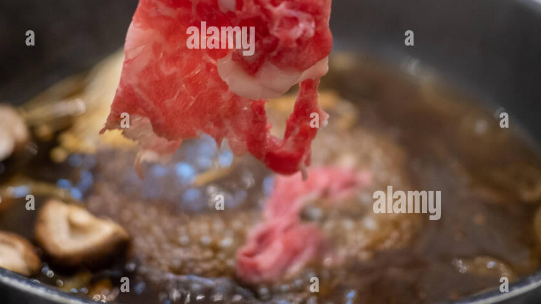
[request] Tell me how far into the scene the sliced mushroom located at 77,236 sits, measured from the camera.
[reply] 35.0 centimeters
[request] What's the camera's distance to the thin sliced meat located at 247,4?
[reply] 29.0 centimeters
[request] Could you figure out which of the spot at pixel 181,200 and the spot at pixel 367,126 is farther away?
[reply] the spot at pixel 367,126
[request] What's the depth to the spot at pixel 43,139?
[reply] 42.7 centimeters
